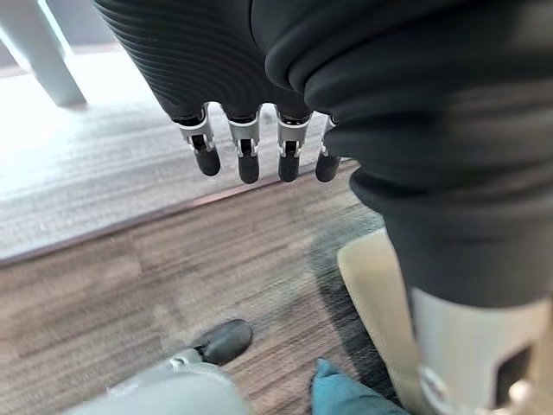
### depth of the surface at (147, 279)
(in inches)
22.8 in.

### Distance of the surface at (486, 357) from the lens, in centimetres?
6.6 cm.

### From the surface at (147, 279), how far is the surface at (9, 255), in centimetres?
27.3 cm.

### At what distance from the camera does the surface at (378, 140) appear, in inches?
2.3 in.

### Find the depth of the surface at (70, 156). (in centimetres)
66.4 cm.

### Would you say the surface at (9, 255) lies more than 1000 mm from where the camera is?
No.

